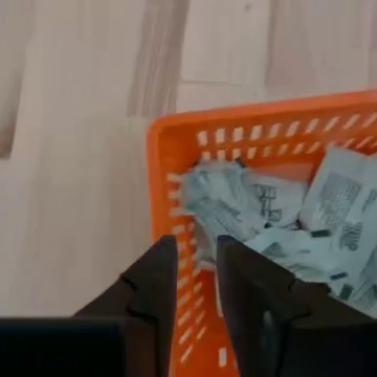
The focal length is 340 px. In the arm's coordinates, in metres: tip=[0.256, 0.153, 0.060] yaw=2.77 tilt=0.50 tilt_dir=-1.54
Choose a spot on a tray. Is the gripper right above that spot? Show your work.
Tray: at (338, 224)
Going straight down, the gripper lands at: (206, 241)
Error right in the image ≈ 0.057 m
Error up in the image ≈ 0.007 m
Image right, in the arm's axes = (cos(yaw), sin(yaw)) = (cos(2.77), sin(2.77)) = (-0.932, 0.363)
Image up, in the arm's axes = (-sin(yaw), cos(yaw)) = (-0.363, -0.932)
Move = error right × image right + error up × image up = 0.057 × (-0.932, 0.363) + 0.007 × (-0.363, -0.932) = (-0.056, 0.014) m
Goal = tip + move = (0.256, 0.153) + (-0.056, 0.014) = (0.200, 0.167) m
Length of the move = √((-0.056)² + 0.014²) = 0.058 m
Lined up (within 0.02 m)? 0.058 ≥ 0.02, so no
